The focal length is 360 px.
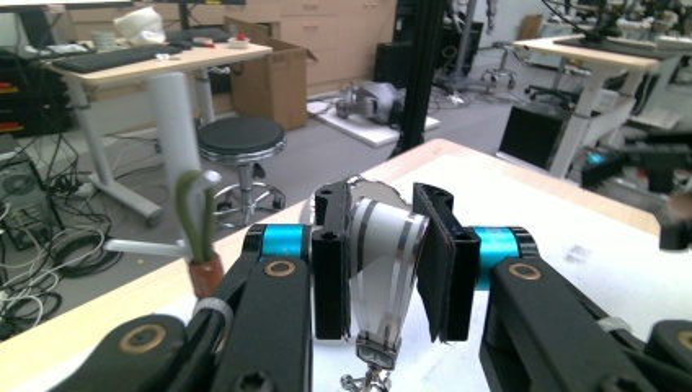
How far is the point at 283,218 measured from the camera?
0.56 metres

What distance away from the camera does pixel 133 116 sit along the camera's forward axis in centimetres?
167.1

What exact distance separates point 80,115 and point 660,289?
1841 millimetres

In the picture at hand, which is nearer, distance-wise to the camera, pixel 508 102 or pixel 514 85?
pixel 508 102

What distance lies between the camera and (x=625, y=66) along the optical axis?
161.5cm

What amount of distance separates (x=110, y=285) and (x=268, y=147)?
28.39 inches

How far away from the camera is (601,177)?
33.3 cm

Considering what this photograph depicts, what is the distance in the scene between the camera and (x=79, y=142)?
2085 millimetres

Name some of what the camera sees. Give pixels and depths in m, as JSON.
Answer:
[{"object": "grey-striped strap", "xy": [384, 245], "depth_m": 0.092}, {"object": "metal clasp", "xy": [372, 358], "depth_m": 0.107}]

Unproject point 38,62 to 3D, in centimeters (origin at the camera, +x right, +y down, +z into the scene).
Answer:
(-102.6, -44.3, 117.2)

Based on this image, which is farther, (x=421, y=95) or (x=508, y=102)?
(x=508, y=102)

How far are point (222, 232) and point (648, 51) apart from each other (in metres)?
2.26

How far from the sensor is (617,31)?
1.93 meters

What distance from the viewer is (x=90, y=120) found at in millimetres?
1462

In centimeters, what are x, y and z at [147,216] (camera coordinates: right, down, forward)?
(-81.5, 8.4, 144.7)

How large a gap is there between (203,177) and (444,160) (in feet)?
1.94

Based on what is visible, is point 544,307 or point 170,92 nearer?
point 544,307

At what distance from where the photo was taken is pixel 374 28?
3361mm
